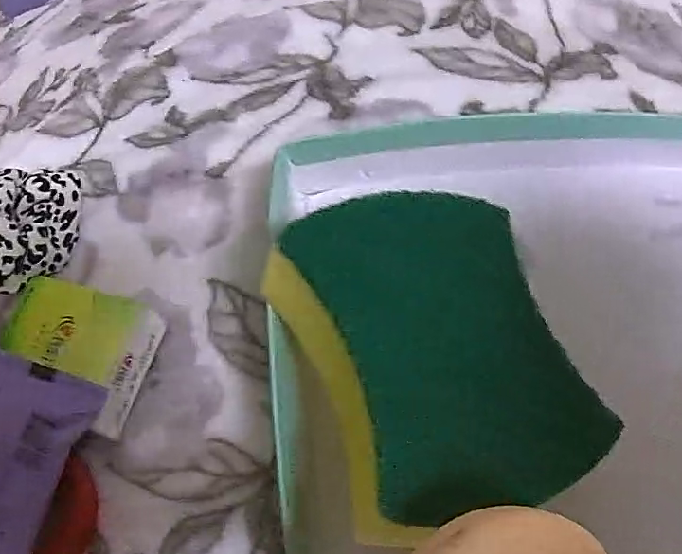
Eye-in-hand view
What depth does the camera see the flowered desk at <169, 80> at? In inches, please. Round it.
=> 11 inches
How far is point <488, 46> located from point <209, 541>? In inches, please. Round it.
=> 10 inches
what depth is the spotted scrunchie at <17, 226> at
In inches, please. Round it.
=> 9 inches
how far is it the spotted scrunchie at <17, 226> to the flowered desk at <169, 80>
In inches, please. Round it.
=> 4 inches
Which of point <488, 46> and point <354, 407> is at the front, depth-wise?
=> point <354, 407>
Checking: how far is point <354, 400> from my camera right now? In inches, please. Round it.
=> 6 inches
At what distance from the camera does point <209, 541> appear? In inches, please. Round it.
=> 7 inches
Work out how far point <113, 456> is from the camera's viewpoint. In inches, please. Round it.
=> 8 inches
